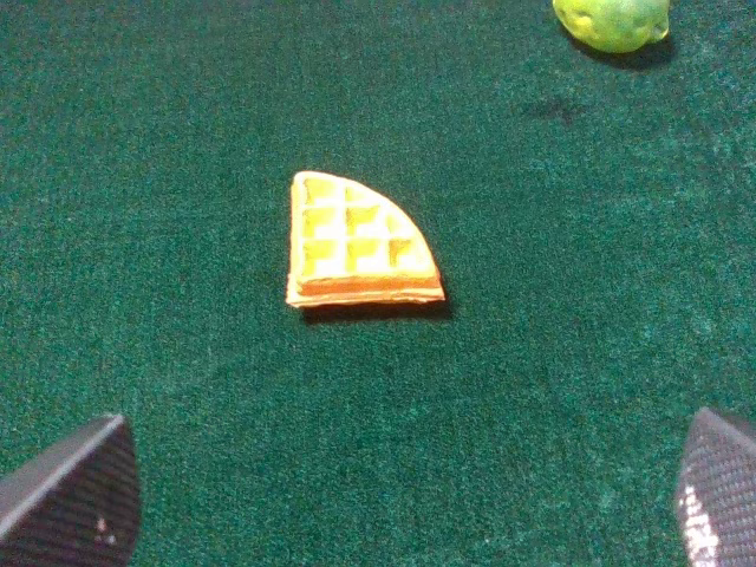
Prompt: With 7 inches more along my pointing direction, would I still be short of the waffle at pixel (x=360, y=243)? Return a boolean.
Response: True

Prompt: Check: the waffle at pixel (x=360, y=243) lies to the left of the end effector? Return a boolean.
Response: True

